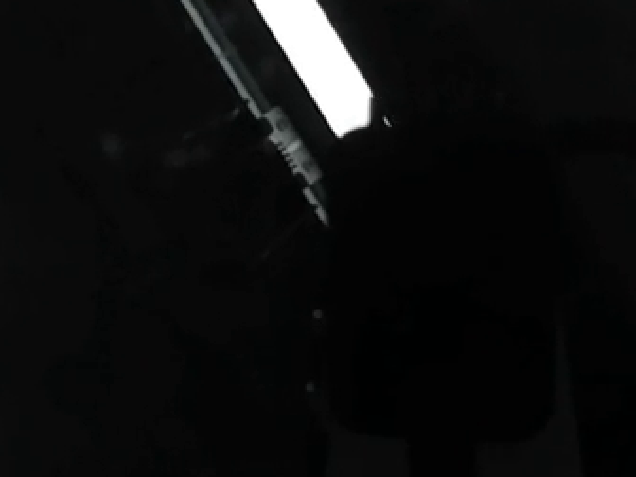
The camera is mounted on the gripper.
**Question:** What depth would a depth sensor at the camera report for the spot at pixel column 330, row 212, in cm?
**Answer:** 7.4cm

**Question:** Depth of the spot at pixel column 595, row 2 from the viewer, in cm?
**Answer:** 7.0cm

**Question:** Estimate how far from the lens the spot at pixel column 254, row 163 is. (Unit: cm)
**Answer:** 7.4cm

